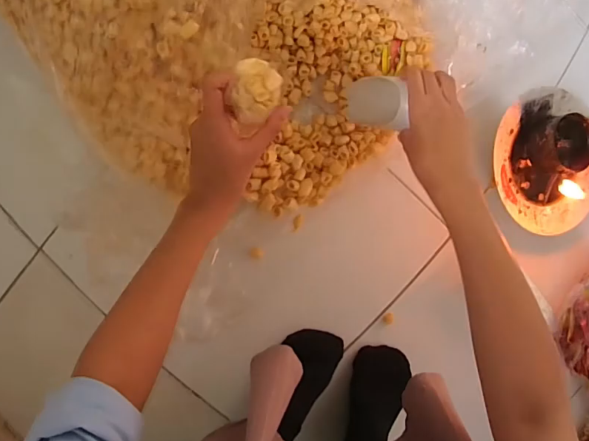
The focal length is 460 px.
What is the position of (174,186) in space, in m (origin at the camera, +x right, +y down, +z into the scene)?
(-0.129, -0.036, 0.482)

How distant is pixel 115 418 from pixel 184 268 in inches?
5.60

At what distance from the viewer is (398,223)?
56.0 centimetres

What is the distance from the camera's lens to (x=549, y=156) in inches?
19.78

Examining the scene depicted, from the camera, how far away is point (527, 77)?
547 mm

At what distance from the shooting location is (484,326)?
33.4cm

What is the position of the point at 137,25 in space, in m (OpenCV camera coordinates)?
(-0.158, -0.197, 0.410)

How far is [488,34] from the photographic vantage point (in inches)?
19.72

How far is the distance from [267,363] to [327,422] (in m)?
0.265

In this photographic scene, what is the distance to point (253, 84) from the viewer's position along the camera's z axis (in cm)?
34.0

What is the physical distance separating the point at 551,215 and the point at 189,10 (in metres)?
0.534

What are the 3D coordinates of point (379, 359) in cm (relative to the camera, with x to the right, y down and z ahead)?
(11.8, 19.0, 58.9)

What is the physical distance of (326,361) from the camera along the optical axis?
0.566 metres

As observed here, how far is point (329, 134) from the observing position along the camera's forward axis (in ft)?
1.760

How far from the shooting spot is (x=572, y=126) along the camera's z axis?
0.499 m
